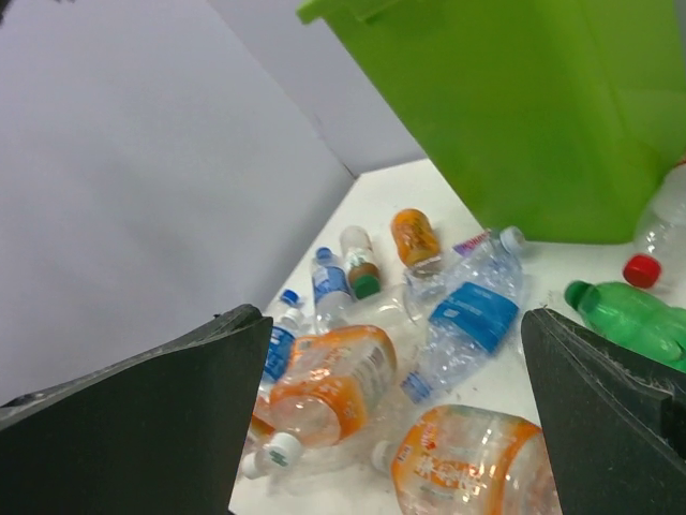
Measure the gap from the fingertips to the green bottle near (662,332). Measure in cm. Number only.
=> 29.5
